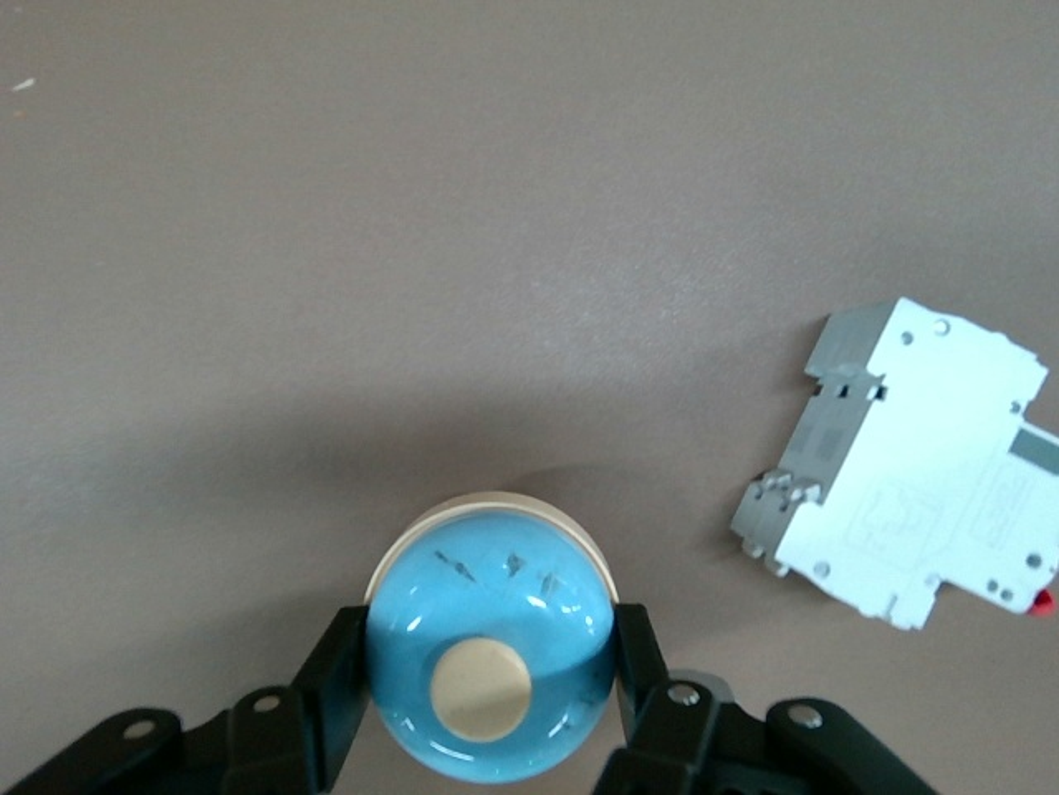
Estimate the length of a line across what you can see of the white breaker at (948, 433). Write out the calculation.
Actual size ≈ 7.8 cm
Endpoints: (862, 614), (996, 334)
Size in pixels = √((996 - 862)² + (614 - 334)²) = 310 px
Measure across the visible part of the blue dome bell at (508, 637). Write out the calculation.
Actual size ≈ 5.3 cm
Endpoints: (368, 637), (609, 637)
Size in pixels = 609 - 368 = 241 px
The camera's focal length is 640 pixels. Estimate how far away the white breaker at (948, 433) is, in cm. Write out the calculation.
Depth = focal length × actual size / size in pixels = 640 × 7.8 / 310 = 16.1 cm
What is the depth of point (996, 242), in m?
0.194
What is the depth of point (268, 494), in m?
0.189
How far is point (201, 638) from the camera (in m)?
0.189
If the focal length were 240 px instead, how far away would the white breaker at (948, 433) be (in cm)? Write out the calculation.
Depth = focal length × actual size / size in pixels = 240 × 7.8 / 310 = 6.0 cm
